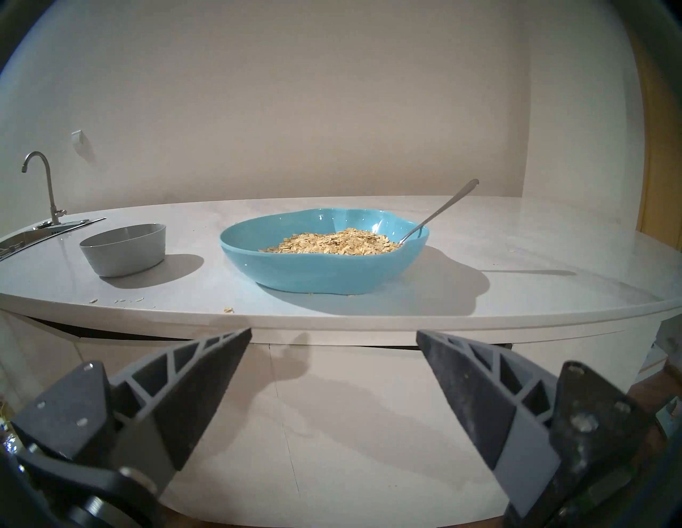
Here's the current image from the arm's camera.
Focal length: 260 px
**Question:** Estimate the distance from the camera to the surface at (360, 340). Roughly is fine. Spell it out.
**Answer:** Twenty-two centimetres

**Question:** does the surface at (380, 50) sit closer to the lens than the surface at (215, 283) does
Write 1 for yes and 0 for no.
**Answer:** 0

**Question:** I want to know how far the surface at (249, 116) is from the camera. Roughly is fine. Spell it out.
**Answer:** One hundred three centimetres

**Question:** In terms of distance from the camera, by what margin does the surface at (433, 80) exceed the surface at (155, 378)? Roughly is fine. Spell it out.
**Answer:** Ninety centimetres

**Question:** Between the surface at (360, 340) and the surface at (249, 116), how far is it? Roughly is fine. Spell it out.
**Answer:** One hundred twelve centimetres

**Question:** I'm checking: the surface at (234, 205) further than 41 centimetres from the camera? Write 1 for yes and 0 for no.
**Answer:** 1

**Question:** Distance of the surface at (433, 80) relative to the surface at (215, 283)? Roughly is fine. Spell it out.
**Answer:** One hundred fifteen centimetres

